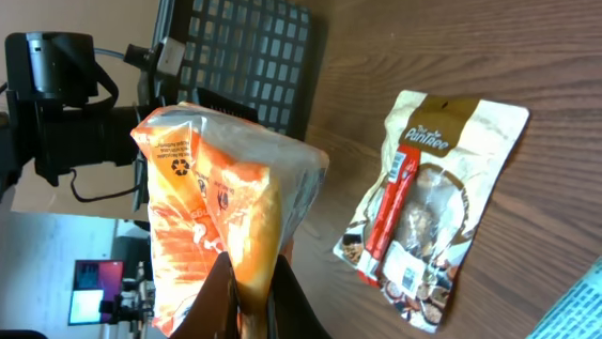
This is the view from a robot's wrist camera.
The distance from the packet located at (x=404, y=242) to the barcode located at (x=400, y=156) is 89 millimetres.
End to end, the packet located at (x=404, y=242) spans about 217 millimetres.
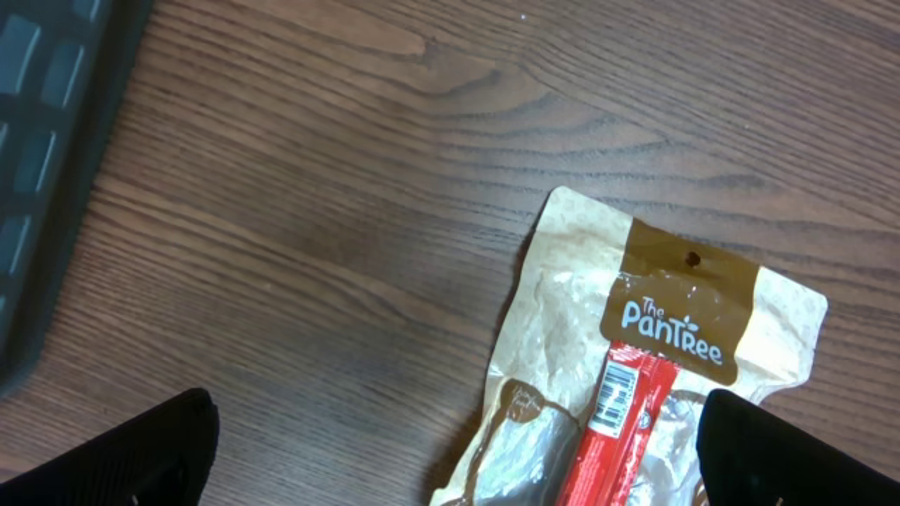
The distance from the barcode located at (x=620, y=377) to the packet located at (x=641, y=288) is 43 millimetres.
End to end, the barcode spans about 32 millimetres.
